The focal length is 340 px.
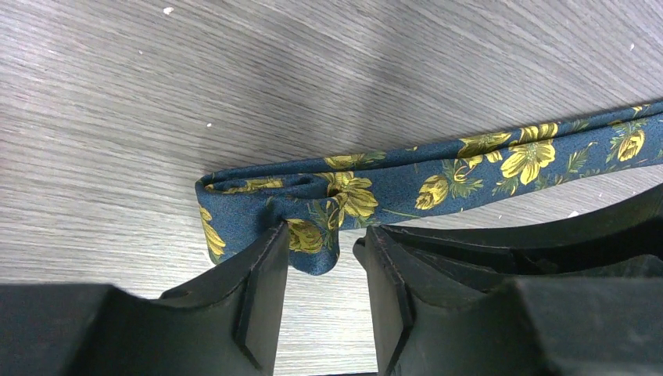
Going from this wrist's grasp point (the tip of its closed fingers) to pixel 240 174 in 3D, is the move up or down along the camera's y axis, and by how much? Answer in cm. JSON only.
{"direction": "up", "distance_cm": 2.5}

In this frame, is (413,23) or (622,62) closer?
(413,23)

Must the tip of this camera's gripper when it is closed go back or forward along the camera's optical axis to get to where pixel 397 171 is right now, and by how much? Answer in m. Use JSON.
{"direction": "forward", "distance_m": 0.031}

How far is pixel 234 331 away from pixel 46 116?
0.398ft

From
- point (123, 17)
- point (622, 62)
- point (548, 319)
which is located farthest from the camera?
point (622, 62)

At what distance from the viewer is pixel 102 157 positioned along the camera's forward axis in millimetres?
141

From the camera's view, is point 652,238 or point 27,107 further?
point 27,107

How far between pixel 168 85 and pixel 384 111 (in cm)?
10.0

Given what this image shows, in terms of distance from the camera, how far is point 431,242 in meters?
0.141

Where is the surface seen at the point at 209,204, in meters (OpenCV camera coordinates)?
(-0.052, 0.006, 0.145)

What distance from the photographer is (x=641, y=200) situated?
0.100m

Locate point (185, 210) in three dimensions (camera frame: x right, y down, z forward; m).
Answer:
(-0.071, 0.010, 0.164)

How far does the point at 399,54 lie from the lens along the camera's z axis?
0.528ft

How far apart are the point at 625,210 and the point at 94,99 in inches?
7.41

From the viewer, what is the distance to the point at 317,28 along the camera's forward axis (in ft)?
0.470

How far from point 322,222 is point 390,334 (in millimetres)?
62

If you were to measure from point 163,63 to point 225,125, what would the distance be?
1.34 inches

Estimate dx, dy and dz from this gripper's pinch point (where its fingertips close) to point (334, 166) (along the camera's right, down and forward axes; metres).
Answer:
(0.004, -0.030, 0.025)

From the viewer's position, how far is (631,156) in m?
0.250

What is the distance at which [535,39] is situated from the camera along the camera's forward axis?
0.594ft

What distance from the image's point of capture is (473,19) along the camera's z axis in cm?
16.4

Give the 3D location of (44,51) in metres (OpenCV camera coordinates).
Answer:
(-0.101, -0.049, 0.118)

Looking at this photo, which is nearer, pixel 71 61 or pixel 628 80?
pixel 71 61

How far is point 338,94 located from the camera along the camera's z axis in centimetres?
16.1

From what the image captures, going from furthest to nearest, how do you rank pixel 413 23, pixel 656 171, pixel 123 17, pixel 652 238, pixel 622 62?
pixel 656 171 > pixel 622 62 > pixel 413 23 > pixel 123 17 > pixel 652 238

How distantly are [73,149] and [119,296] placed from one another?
0.132 m

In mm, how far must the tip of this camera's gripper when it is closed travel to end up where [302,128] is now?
51
